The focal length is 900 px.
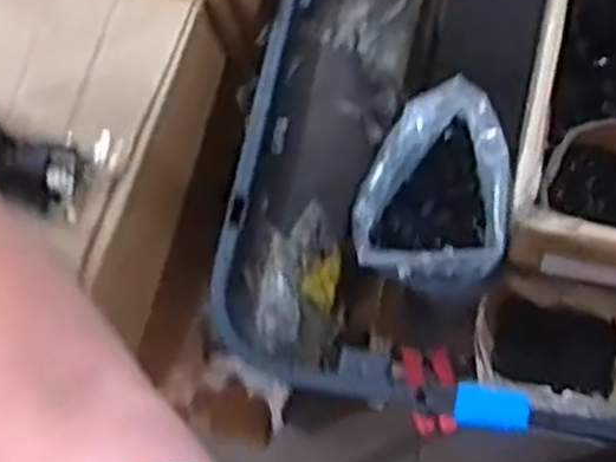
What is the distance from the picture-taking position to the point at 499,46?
3.200 feet

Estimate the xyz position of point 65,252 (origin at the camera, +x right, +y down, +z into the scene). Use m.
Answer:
(-0.185, 0.016, 0.736)

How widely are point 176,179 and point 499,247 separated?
0.303 metres

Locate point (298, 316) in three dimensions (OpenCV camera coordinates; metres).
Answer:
(-0.007, 0.071, 0.772)

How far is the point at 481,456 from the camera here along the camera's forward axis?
4.755ft

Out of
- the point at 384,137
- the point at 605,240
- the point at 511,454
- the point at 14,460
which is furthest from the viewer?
the point at 511,454

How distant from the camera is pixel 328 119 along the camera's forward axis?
804mm

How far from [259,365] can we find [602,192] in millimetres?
391

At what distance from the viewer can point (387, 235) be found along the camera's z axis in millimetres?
860

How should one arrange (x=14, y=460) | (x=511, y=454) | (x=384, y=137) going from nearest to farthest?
(x=14, y=460), (x=384, y=137), (x=511, y=454)

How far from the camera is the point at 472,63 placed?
1003 mm

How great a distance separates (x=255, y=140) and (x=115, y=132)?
0.386 feet

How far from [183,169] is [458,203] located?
0.258 metres

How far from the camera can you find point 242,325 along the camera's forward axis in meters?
0.766

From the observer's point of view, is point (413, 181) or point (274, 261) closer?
point (274, 261)

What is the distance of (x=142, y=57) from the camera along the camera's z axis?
79.4 centimetres

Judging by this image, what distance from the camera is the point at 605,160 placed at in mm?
898

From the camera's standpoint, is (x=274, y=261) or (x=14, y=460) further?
(x=274, y=261)

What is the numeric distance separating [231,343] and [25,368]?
299 mm

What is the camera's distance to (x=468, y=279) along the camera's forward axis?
0.821 metres

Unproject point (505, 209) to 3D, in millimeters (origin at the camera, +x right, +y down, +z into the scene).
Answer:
(174, -18, 781)

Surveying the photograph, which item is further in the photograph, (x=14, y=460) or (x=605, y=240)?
(x=605, y=240)

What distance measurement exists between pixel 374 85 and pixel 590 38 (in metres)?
0.270
